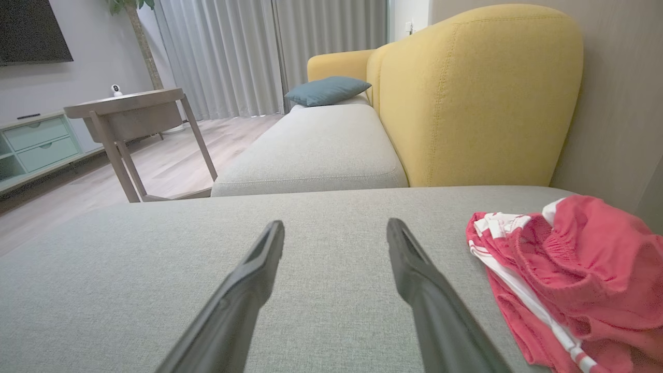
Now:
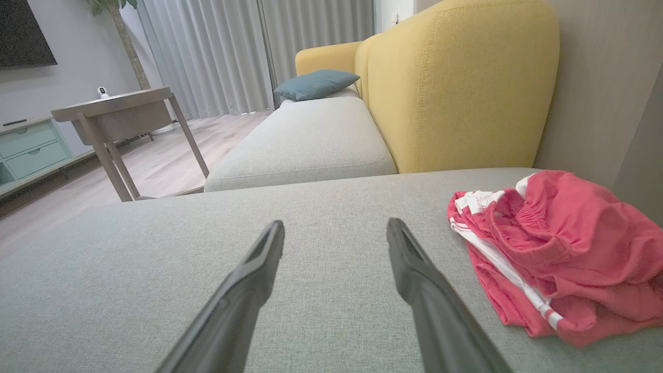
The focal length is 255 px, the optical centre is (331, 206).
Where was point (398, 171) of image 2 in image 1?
[409, 183]
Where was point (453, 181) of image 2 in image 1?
[469, 198]
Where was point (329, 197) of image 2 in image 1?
[340, 210]
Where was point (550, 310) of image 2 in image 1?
[582, 353]
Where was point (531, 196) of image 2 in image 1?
[560, 223]
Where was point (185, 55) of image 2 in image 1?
[198, 57]
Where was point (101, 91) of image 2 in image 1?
[115, 89]
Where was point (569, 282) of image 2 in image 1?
[604, 323]
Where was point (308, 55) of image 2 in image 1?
[321, 61]
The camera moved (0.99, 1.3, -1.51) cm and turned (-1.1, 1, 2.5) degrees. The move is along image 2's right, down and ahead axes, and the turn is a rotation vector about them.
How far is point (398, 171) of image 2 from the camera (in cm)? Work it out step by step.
In image 1: (409, 183)
Lens distortion: small
With the camera's turn undone = (409, 183) rotated by (1.1, -1, -2.5) degrees = (403, 175)
Shift in x = 403 - 398 = 5 px, too small to triangulate
Estimated depth ≈ 74.2 cm
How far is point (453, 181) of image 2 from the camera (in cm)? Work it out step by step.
In image 1: (469, 198)
Lens distortion: small
With the camera's turn undone = (469, 198) rotated by (1.1, -1, -2.5) degrees = (463, 187)
Shift in x = 463 - 453 = 10 px
Pixels from centre = 463 - 331 = 132 px
Depth = (focal length · move right - pixels from centre · move ahead) / shift = (255 · 0.99 - 132 · (-1.51)) / 10 = (252.45 - (-199.32)) / 10 = 451.77 / 10 = 45.2 cm
